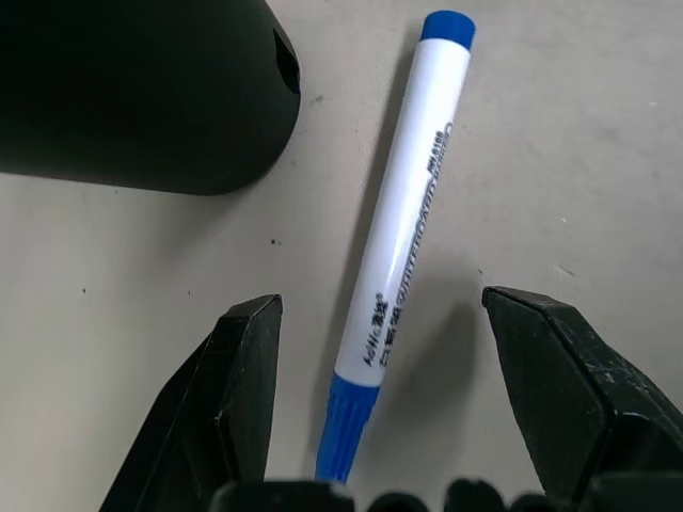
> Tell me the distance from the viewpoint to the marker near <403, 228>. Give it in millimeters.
Looks like 104 mm.
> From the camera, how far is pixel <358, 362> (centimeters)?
Somewhere near 10.7 cm.
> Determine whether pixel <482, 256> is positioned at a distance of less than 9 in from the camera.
Yes
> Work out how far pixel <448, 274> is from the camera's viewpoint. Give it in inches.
Pixel <448, 274> sits about 4.4 in away.
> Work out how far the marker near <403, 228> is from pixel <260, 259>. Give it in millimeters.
Looks like 47 mm.
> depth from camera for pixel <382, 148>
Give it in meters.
Approximately 0.116 m.
